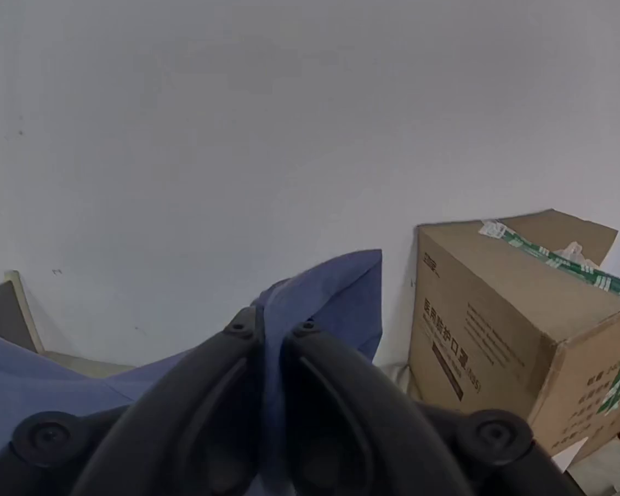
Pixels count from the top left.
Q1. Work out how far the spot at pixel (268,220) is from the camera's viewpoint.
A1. 88.6 centimetres

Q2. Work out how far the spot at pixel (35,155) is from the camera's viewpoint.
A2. 77.9 centimetres

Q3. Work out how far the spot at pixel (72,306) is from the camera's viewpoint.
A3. 96.2 centimetres

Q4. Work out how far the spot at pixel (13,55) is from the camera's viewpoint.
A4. 64.2 centimetres

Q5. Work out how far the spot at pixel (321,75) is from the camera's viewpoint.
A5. 76.2 centimetres

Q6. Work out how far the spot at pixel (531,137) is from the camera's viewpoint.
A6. 82.8 centimetres

